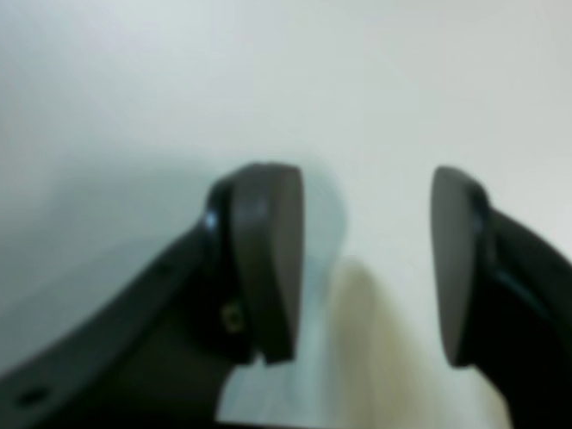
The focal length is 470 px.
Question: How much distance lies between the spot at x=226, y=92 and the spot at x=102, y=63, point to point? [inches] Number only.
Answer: 1.4

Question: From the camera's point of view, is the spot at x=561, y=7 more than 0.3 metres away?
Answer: No

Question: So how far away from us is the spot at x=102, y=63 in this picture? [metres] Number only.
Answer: 0.148

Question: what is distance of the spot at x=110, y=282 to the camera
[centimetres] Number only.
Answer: 14.8

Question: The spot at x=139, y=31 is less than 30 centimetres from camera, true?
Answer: Yes

